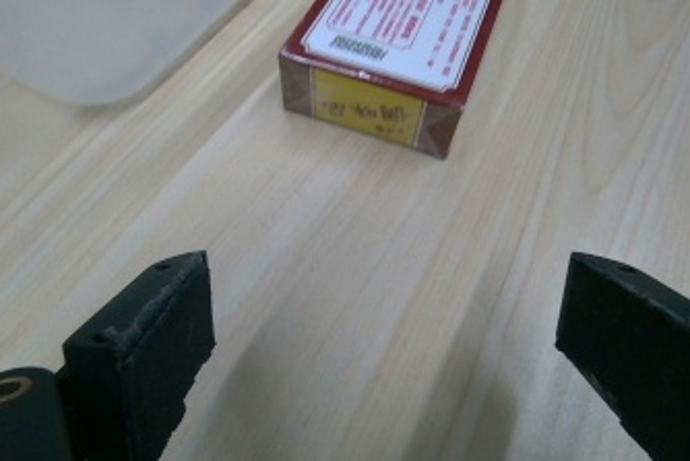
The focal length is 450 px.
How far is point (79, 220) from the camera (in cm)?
13.4
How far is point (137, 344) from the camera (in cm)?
6.4
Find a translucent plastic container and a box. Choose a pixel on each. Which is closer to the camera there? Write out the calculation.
Translucent plastic container: pixel (87, 48), depth ≈ 16.7 cm
Box: pixel (379, 56), depth ≈ 13.9 cm
Compare the depths: 13.9 < 16.7
Closer to the camera: box
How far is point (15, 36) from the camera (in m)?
0.17
